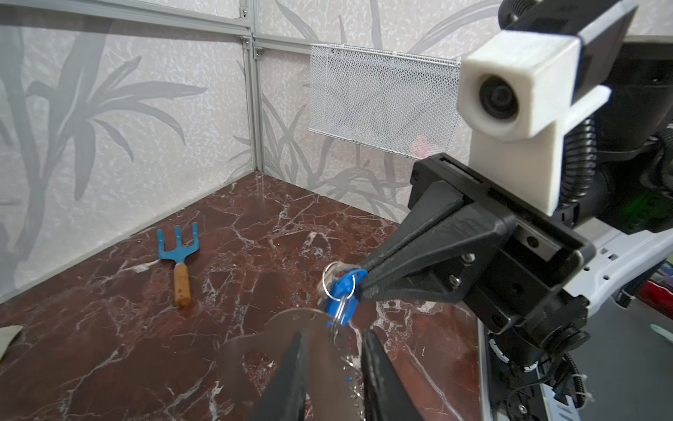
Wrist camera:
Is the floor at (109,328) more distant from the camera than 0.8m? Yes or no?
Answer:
No
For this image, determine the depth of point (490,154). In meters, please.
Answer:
About 0.133m.
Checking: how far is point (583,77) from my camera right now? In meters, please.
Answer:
Point (583,77) sits about 0.087m away.
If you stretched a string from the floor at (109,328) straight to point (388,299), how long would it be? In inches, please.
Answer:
I get 17.7in.
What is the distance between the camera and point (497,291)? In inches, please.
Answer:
About 5.7in.
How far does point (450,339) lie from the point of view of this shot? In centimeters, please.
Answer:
Roughly 41.0cm.
